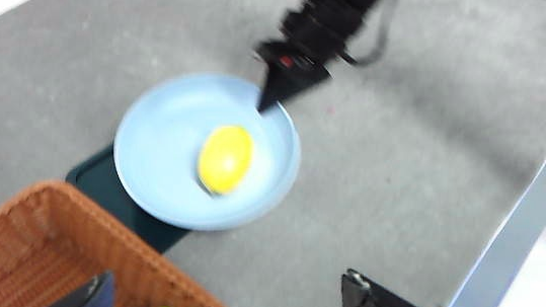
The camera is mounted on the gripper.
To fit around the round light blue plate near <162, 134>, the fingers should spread 22cm.
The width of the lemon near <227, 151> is 6cm.
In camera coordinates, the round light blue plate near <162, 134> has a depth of 60cm.
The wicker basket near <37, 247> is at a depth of 50cm.
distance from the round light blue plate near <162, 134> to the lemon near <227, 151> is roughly 11cm
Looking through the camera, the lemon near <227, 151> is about 53cm away.
